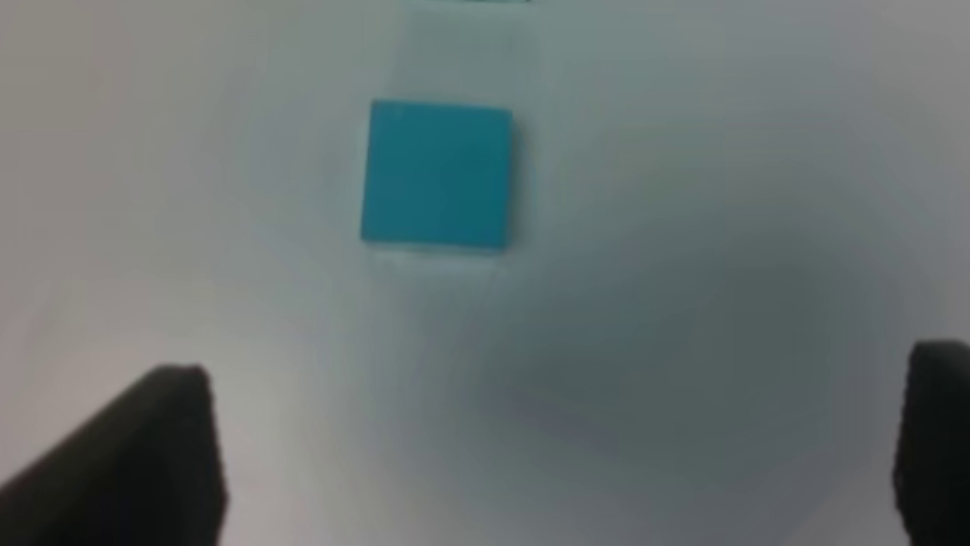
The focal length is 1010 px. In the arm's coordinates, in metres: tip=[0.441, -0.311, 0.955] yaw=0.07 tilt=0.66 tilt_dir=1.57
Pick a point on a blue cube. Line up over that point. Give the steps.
Blue cube: at (438, 173)
Going straight down, the gripper lands at: (468, 412)
Gap right in the picture ≈ -0.011 m
Gap up in the picture ≈ 0.063 m
Picture right, in the arm's axes = (cos(yaw), sin(yaw)) = (cos(0.07), sin(0.07)) = (0.998, 0.070)
Picture up, in the arm's axes = (-sin(yaw), cos(yaw)) = (-0.070, 0.998)
Move = gap right × picture right + gap up × picture up = -0.011 × (0.998, 0.070) + 0.063 × (-0.070, 0.998) = (-0.015, 0.062) m
Goal = tip + move = (0.441, -0.311) + (-0.015, 0.062) = (0.426, -0.249) m
Length of the move = √((-0.015)² + 0.062²) = 0.064 m
Lined up already (within 0.02 m)? 0.064 ≥ 0.02, so no
